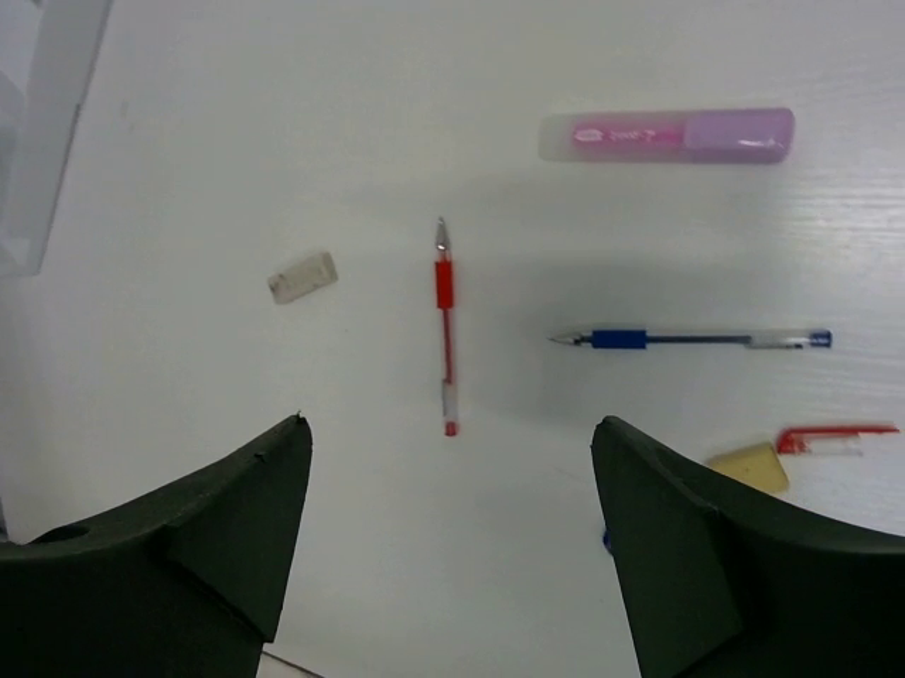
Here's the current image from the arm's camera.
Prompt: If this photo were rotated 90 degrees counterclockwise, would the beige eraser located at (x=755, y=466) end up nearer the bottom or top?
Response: Top

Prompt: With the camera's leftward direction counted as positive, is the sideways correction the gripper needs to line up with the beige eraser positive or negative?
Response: Negative

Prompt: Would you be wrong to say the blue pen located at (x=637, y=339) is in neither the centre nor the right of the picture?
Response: Yes

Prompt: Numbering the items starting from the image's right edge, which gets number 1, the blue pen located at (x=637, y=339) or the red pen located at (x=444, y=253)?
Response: The blue pen

